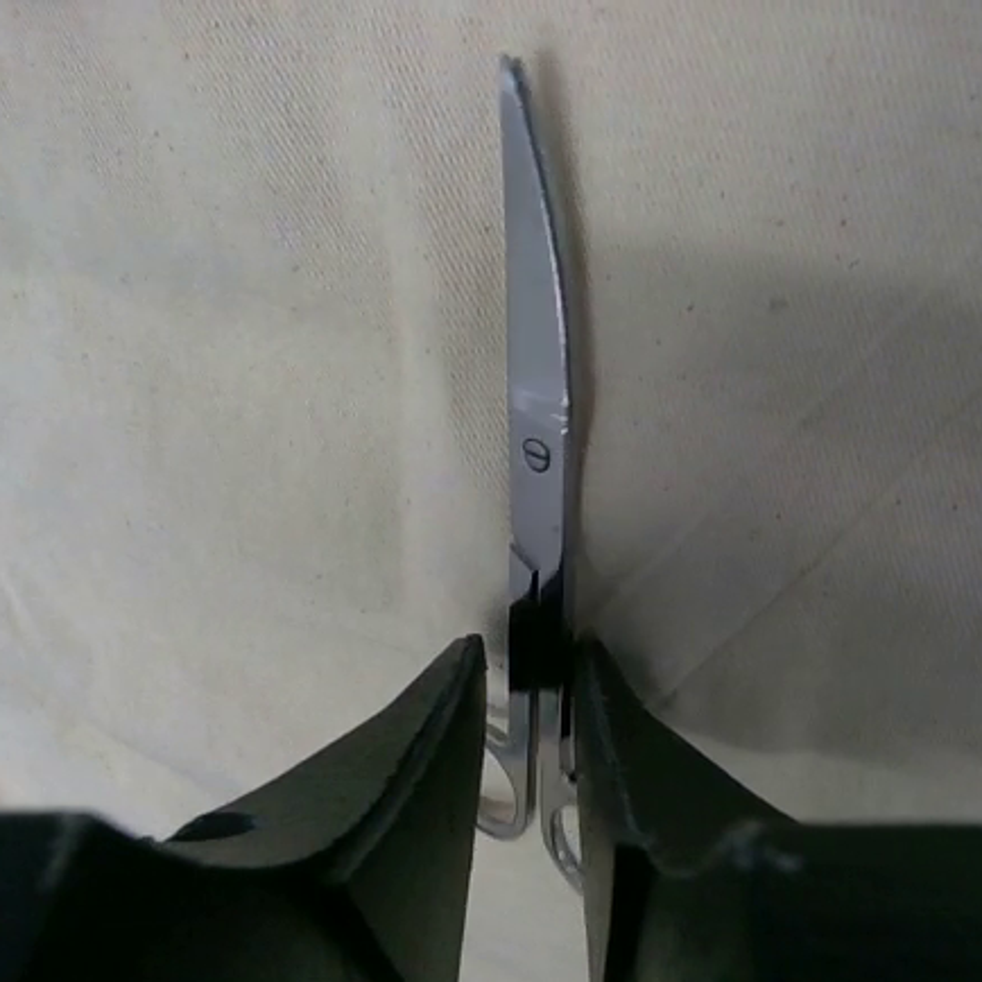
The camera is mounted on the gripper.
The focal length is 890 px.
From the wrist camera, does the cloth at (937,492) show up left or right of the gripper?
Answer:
Right.
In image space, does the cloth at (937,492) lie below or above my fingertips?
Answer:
Above.
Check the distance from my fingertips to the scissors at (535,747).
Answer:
About 2.1 centimetres.
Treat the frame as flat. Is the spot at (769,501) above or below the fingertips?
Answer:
Above.
